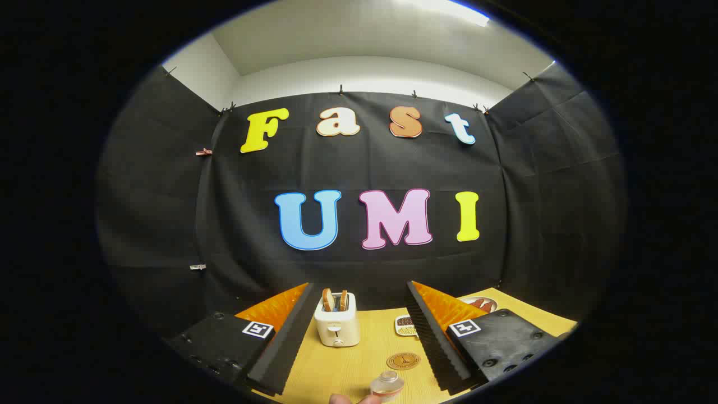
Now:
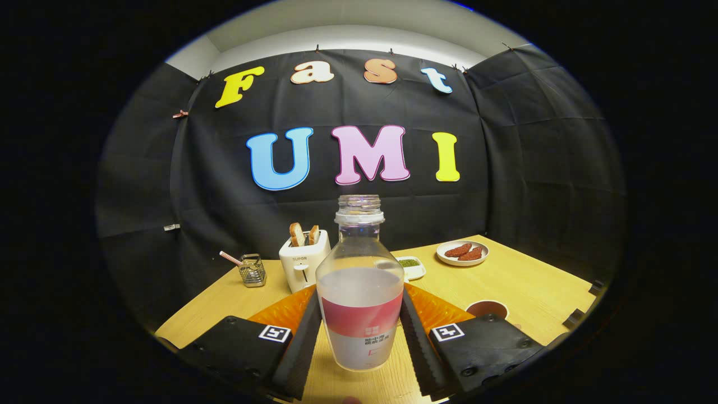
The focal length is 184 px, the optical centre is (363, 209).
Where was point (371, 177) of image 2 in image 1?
[396, 242]
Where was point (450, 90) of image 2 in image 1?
[473, 139]
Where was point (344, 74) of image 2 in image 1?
[369, 125]
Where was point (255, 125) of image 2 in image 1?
[283, 181]
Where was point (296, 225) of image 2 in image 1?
[327, 291]
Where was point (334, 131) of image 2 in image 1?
[362, 196]
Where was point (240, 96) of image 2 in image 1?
[265, 144]
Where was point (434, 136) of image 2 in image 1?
[457, 196]
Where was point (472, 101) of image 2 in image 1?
[494, 148]
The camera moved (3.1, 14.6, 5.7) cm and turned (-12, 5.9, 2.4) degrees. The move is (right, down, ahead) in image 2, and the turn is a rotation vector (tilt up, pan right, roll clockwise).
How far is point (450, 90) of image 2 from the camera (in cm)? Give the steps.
Same point in image 1: (473, 139)
Lens distortion: too large to triangulate
Estimated depth ≈ 85.2 cm
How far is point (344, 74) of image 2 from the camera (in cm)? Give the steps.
Same point in image 1: (369, 125)
Lens distortion: too large to triangulate
Estimated depth ≈ 69.5 cm
